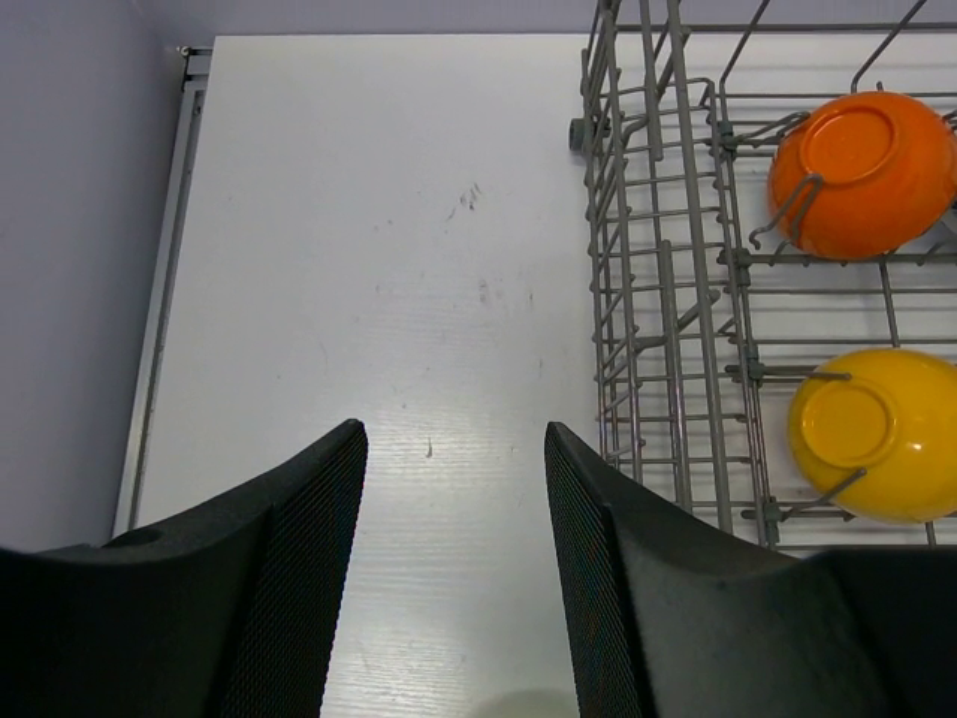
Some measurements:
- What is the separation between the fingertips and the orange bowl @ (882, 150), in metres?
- Approximately 0.365m.
